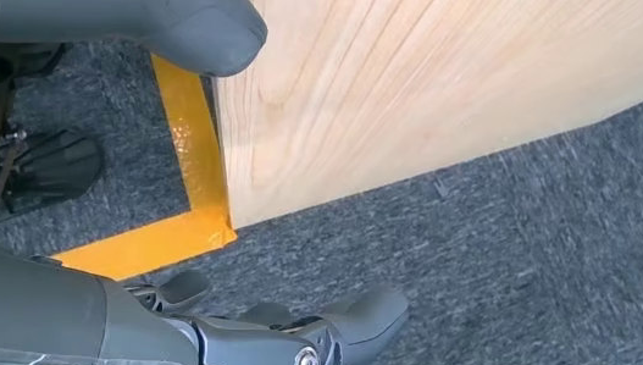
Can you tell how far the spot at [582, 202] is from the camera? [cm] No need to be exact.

88 centimetres

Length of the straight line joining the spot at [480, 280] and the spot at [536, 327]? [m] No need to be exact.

0.11 metres

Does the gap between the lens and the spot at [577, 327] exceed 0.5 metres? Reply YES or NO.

YES

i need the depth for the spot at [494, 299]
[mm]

819 millimetres

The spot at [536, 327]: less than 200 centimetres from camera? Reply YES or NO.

YES

